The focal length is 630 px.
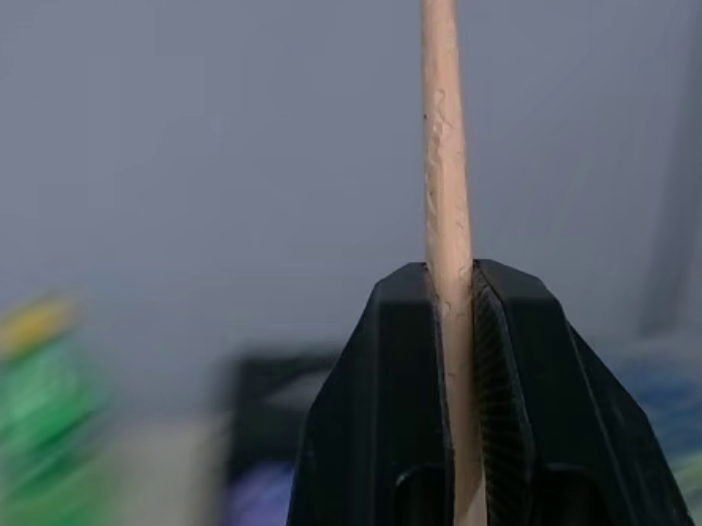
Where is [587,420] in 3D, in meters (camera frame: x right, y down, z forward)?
(0.024, 0.016, 0.063)

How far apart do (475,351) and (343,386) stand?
0.081ft

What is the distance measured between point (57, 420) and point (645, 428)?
399mm

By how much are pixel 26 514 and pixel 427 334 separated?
0.416 meters

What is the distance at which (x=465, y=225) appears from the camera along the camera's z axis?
0.096 meters

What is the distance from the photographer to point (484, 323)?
81 millimetres

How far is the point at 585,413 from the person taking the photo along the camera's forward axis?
6.4 centimetres

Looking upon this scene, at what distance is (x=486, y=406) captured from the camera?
76mm

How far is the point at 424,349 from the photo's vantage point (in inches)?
2.75

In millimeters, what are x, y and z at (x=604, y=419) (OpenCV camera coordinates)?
(26, 16, 64)

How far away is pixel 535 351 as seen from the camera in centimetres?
7.0

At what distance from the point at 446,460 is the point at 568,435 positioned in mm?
13

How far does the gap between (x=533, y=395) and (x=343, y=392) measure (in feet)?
0.065

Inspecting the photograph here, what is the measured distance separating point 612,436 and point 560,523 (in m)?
0.010

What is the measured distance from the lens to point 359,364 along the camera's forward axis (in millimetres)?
70

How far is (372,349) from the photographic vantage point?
0.232 feet

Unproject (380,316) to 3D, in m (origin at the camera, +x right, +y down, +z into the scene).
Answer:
(0.004, 0.006, 0.075)

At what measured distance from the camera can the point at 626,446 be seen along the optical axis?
0.063 meters
